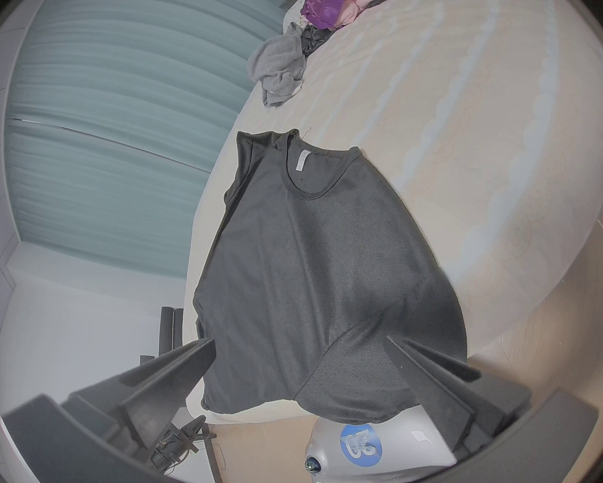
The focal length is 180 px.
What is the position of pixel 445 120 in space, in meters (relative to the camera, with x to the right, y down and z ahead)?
(0.116, -0.098, 0.112)

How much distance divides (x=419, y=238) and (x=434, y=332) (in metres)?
0.062

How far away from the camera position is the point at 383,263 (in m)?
0.129

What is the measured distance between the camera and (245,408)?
221 millimetres

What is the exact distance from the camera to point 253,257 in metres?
0.300

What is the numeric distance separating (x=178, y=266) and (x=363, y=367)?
2.696 m

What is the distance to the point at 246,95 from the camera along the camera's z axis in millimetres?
1221

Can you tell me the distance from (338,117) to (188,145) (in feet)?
5.297

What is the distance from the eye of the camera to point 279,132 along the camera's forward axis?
359mm

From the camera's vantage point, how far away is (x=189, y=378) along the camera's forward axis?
0.196ft

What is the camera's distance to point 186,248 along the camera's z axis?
2.048m

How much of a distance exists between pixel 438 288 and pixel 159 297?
9.036ft

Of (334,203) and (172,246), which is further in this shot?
(172,246)

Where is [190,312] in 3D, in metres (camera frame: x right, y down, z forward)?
(-0.496, 0.315, 0.711)

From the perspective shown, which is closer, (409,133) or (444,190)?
(444,190)

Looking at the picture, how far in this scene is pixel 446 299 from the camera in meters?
0.091

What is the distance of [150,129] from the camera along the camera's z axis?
1.087 meters

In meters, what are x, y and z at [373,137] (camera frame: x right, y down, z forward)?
(0.074, -0.106, 0.170)

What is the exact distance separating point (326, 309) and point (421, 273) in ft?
0.269

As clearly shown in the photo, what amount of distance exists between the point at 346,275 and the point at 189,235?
2.226 meters

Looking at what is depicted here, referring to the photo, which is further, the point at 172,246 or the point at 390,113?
the point at 172,246

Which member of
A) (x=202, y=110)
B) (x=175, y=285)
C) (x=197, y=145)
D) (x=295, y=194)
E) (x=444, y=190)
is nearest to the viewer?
(x=444, y=190)

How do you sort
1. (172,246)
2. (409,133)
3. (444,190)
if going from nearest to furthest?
1. (444,190)
2. (409,133)
3. (172,246)
